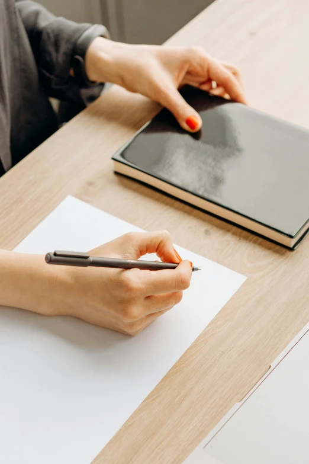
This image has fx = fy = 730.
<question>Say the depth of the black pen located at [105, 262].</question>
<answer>About 0.660 m</answer>
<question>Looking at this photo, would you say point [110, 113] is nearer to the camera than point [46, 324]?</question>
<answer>No</answer>
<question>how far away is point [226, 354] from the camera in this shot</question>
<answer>About 0.697 m</answer>
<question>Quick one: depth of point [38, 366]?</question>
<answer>About 0.698 m</answer>
